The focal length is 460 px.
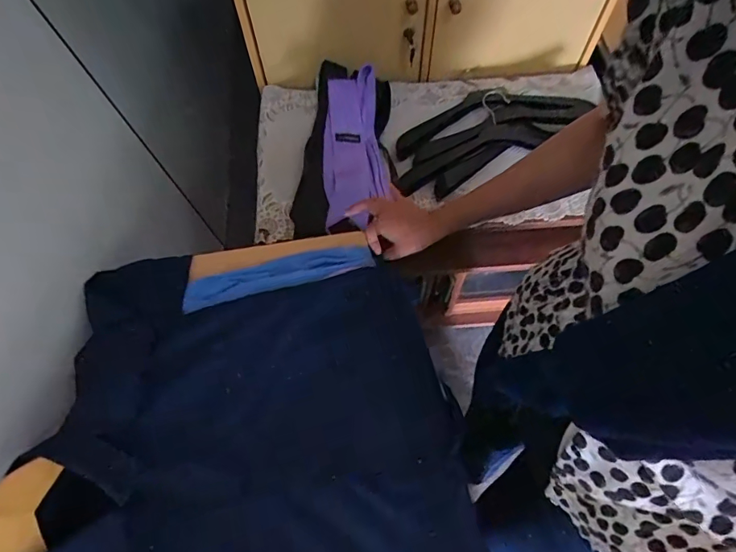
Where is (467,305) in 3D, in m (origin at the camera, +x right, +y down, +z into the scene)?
(0.282, 0.083, 1.312)

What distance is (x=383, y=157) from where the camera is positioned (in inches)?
35.10

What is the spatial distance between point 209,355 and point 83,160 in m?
0.529

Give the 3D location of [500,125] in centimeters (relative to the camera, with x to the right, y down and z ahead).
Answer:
(25.8, -29.2, 90.0)

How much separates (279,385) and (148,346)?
0.599ft

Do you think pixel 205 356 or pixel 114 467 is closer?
pixel 114 467

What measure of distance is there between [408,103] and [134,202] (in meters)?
0.627

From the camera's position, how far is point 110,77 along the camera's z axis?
740 millimetres

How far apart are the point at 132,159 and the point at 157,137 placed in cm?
7.5

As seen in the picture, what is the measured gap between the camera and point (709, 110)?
21.3 centimetres

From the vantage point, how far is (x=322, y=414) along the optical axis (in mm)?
633

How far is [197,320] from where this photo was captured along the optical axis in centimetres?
64.6

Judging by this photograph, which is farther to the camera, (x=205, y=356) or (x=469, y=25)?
(x=469, y=25)

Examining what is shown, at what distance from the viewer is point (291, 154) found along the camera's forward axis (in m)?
0.935

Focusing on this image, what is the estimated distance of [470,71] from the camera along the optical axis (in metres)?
1.022

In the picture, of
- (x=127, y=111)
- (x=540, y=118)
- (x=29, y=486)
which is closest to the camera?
(x=29, y=486)

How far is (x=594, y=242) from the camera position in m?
0.266

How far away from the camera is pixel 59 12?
617 mm

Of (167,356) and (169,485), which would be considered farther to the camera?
(167,356)

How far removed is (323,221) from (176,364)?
357 millimetres

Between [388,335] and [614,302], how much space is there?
431 millimetres

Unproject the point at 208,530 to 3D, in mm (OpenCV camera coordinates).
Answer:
(-187, 300, 545)

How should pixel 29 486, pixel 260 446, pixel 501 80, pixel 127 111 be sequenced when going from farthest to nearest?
pixel 501 80, pixel 127 111, pixel 260 446, pixel 29 486
